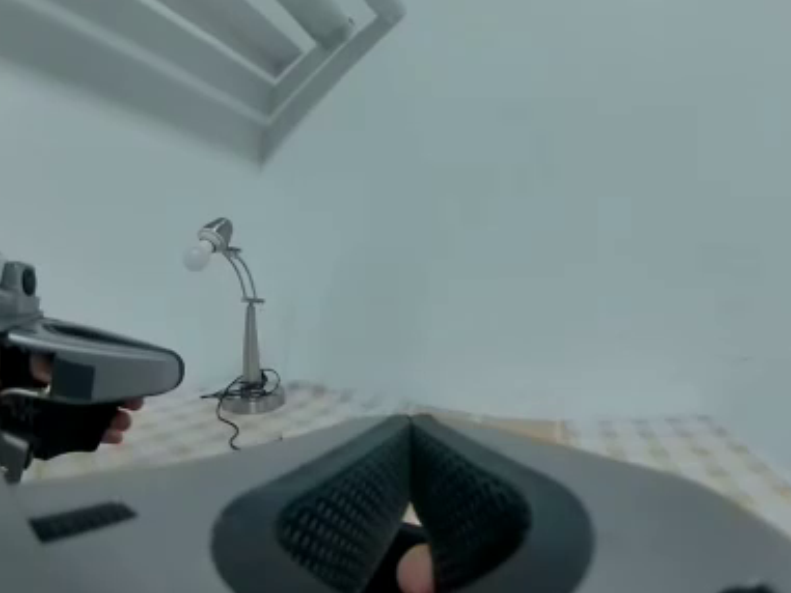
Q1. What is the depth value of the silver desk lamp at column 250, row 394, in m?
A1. 0.626

